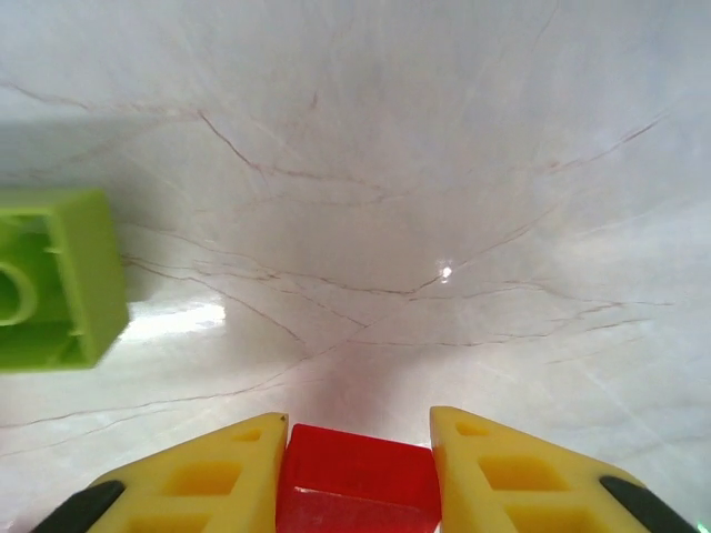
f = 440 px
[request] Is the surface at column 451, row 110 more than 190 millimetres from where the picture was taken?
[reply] No.
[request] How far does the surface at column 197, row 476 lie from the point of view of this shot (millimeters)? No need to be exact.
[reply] ~71 millimetres.
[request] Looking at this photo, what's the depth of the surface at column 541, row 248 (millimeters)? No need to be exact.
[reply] ~107 millimetres.
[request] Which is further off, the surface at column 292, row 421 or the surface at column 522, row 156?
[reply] The surface at column 292, row 421.
